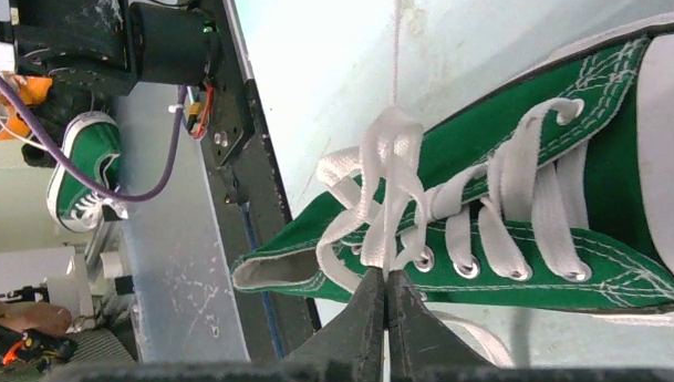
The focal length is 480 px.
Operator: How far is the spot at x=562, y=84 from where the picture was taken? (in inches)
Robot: 5.8
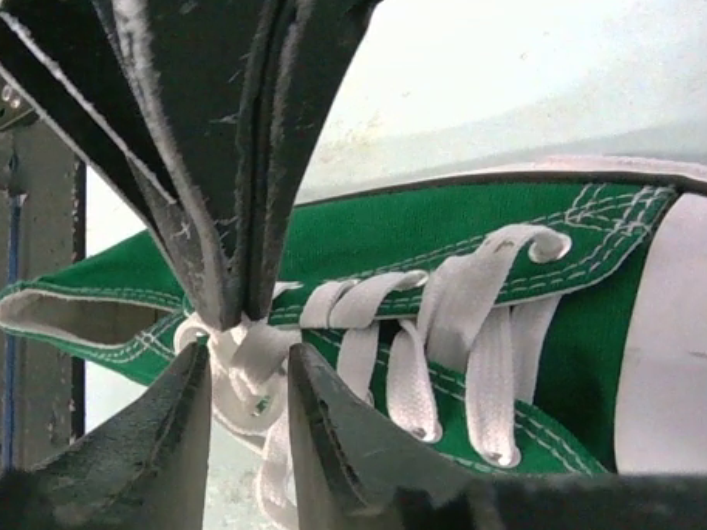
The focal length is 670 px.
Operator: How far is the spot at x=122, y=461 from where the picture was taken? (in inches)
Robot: 3.2
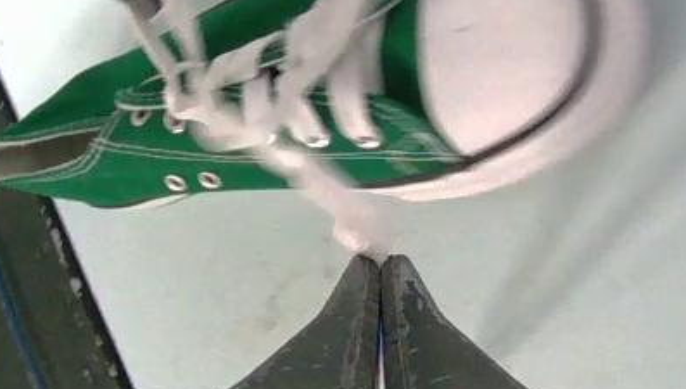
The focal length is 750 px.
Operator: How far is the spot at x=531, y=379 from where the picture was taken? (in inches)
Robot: 10.3
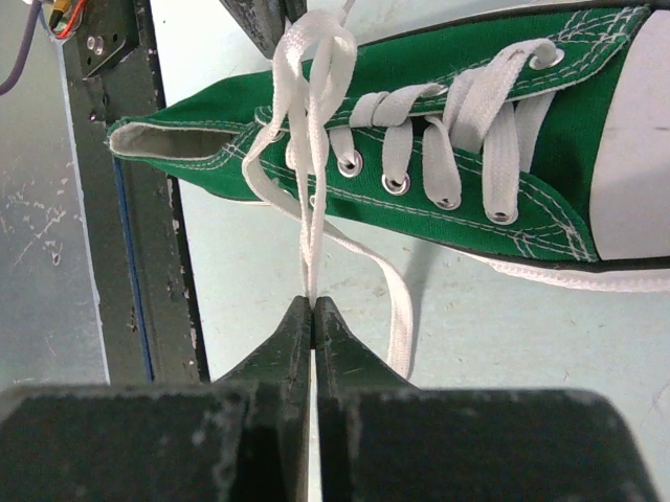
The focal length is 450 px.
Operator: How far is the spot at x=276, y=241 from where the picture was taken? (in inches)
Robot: 10.2
